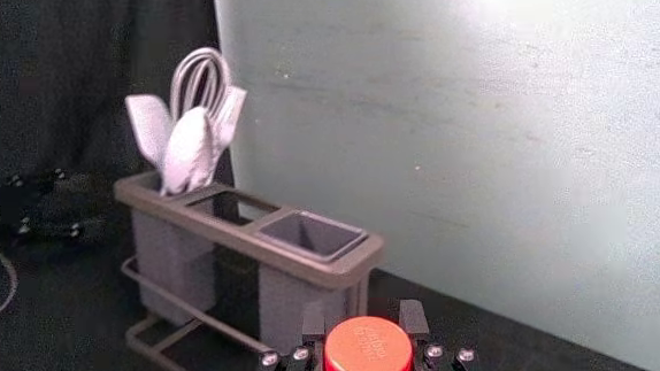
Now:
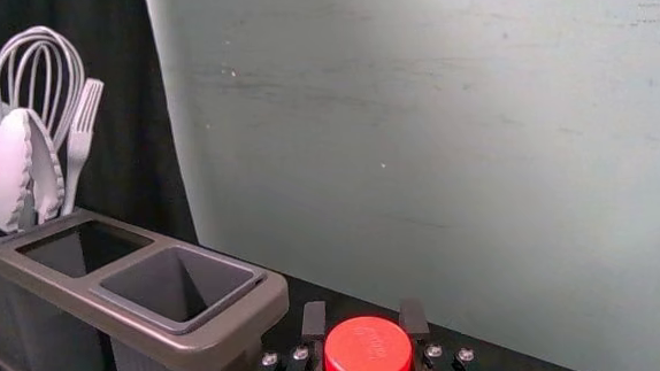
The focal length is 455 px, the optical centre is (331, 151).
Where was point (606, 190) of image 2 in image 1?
[613, 204]
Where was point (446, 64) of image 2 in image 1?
[481, 85]
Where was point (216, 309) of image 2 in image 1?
[344, 251]
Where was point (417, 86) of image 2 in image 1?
[454, 102]
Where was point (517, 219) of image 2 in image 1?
[533, 225]
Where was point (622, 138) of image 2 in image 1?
[631, 161]
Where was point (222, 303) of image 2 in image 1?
[347, 248]
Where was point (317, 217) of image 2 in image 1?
[352, 210]
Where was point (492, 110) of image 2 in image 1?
[519, 128]
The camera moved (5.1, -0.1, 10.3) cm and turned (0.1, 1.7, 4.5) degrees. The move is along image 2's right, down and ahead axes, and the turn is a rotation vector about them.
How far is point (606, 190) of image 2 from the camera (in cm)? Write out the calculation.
In image 1: (613, 204)
Lens distortion: small
With the camera's turn undone = (613, 204) rotated by (-0.1, -1.7, -4.5) degrees = (598, 182)
Shift in x = 598 - 606 = -8 px, too small to triangulate
Depth ≈ 59.1 cm
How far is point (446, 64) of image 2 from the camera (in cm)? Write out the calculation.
In image 1: (481, 85)
Lens distortion: small
With the camera's turn undone = (481, 85) rotated by (-0.1, -1.7, -4.5) degrees = (461, 75)
Shift in x = 461 - 446 = 15 px
Pixels from centre = 461 - 331 = 130 px
Depth = (focal length * move right - pixels from centre * move ahead) / shift = (455 * 5.1 - 130 * 10.3) / 15 = (2320.5 - 1339) / 15 = 981.5 / 15 = 65.4 cm
